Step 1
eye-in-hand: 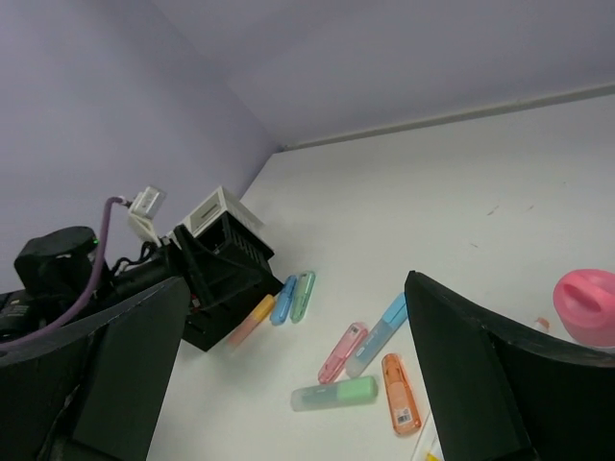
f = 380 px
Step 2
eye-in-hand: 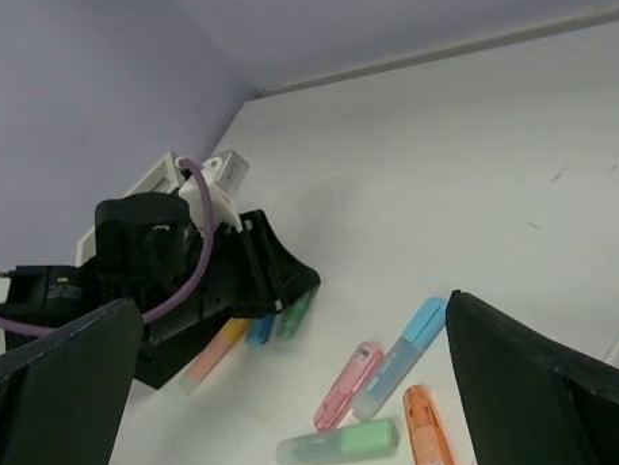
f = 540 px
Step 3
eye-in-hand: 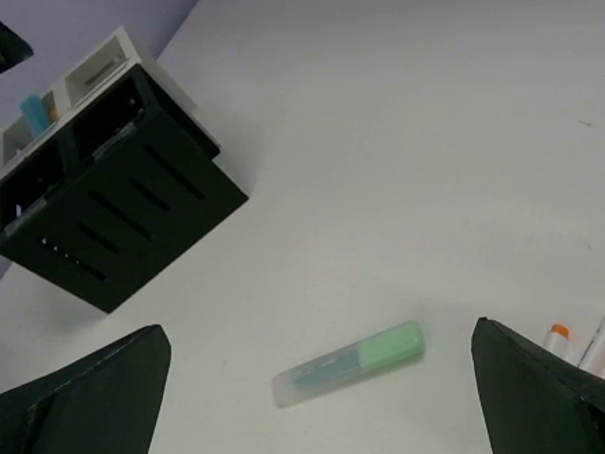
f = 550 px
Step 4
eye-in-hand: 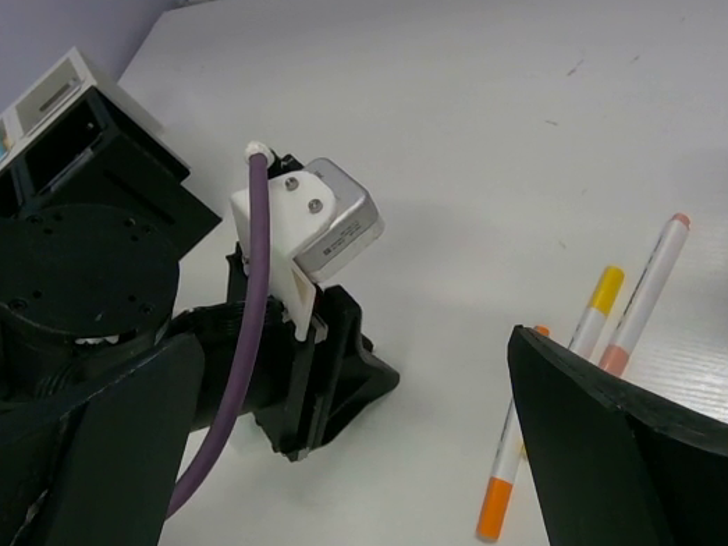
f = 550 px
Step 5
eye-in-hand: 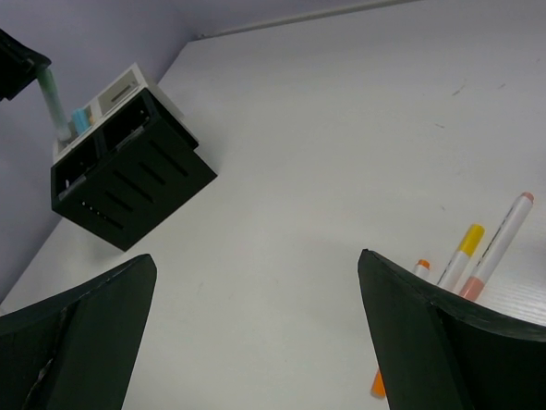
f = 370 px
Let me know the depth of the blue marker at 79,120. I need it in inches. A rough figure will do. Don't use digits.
twenty-three inches
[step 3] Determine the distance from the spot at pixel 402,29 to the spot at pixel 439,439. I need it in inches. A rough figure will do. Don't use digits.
sixteen inches
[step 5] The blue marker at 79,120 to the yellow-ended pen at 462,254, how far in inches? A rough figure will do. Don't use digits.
twenty-two inches
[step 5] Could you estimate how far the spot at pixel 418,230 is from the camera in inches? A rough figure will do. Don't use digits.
fourteen inches
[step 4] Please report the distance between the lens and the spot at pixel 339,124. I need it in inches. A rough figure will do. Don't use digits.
twenty inches
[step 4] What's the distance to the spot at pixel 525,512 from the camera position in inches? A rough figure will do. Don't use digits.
eleven inches
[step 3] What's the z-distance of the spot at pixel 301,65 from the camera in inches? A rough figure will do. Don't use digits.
twenty-five inches
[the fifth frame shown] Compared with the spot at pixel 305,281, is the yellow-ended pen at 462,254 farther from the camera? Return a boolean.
false
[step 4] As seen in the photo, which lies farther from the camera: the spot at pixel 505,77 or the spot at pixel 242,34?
the spot at pixel 242,34
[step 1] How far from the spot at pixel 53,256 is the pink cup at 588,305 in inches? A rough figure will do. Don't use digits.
seventeen inches
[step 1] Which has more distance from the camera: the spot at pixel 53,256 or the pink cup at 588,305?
the spot at pixel 53,256
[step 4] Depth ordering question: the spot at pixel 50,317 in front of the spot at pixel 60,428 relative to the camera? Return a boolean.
false
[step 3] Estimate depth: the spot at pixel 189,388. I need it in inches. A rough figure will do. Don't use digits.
eighteen inches
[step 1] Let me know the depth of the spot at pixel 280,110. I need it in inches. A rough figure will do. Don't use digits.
thirty-six inches
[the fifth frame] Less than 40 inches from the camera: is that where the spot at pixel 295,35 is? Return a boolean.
true
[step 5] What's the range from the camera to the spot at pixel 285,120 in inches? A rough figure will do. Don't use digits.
twenty-one inches
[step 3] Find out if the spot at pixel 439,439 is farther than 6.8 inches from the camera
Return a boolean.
true
